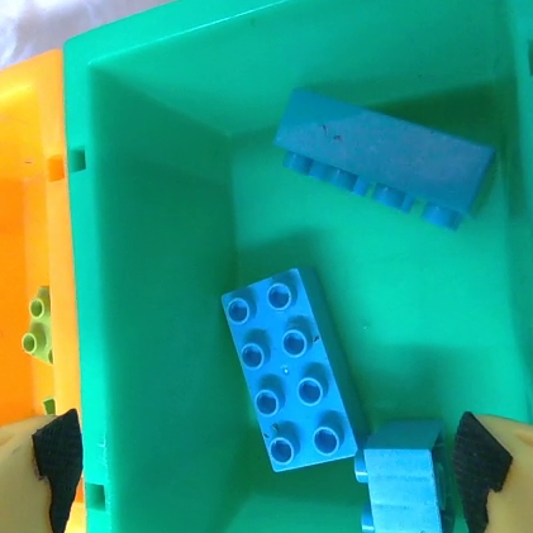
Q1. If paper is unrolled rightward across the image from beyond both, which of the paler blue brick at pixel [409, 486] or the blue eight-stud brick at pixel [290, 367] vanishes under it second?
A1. the paler blue brick

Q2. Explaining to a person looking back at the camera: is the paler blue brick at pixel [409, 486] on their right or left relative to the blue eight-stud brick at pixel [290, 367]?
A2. left

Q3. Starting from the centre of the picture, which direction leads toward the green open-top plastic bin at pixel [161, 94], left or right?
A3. left

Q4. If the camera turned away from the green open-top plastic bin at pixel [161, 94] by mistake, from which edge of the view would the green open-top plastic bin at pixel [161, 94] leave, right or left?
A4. left

